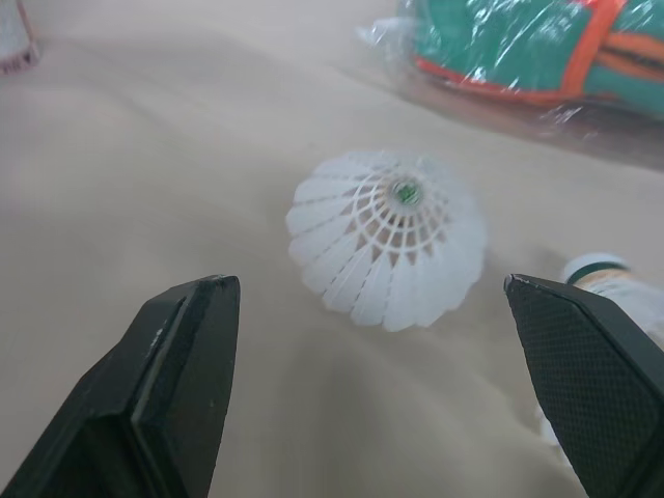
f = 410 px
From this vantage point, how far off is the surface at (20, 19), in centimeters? around 22.2 cm
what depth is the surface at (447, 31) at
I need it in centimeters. around 26.3 cm
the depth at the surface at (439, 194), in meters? around 0.153 m
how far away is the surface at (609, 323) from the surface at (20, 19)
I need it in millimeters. around 300 mm
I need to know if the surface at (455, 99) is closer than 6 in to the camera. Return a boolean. false
